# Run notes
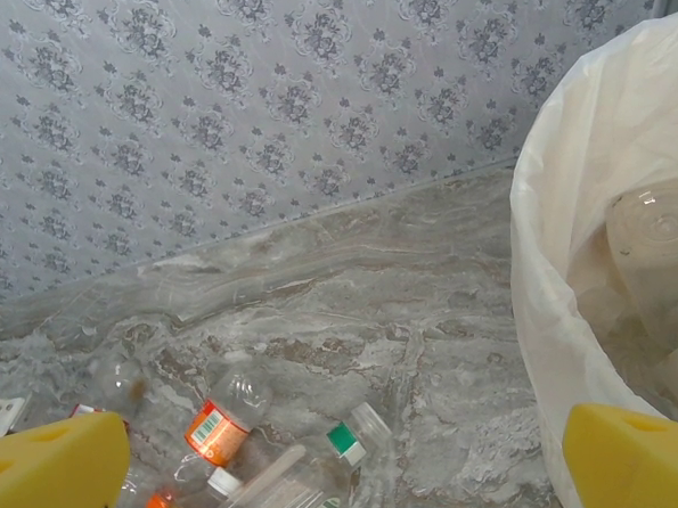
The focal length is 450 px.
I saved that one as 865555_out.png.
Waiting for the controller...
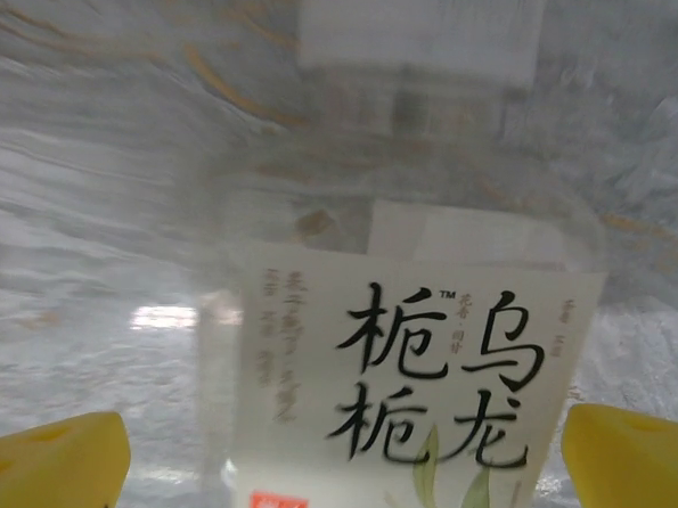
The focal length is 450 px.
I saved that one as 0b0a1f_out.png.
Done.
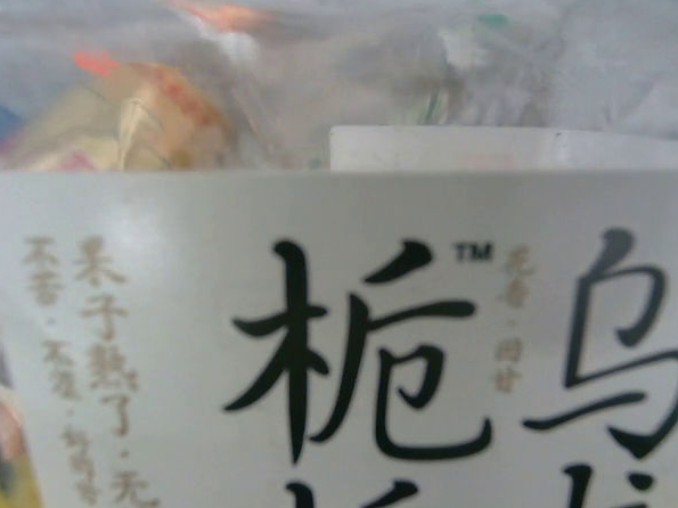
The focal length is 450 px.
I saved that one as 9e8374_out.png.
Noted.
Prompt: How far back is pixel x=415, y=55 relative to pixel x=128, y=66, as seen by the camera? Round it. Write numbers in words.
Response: seven centimetres

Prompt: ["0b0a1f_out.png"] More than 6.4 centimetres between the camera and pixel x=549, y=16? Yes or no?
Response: yes

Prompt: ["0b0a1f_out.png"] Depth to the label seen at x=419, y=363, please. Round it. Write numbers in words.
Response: seven centimetres

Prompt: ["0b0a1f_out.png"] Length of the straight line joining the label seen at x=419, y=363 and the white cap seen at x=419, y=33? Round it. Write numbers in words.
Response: seven centimetres

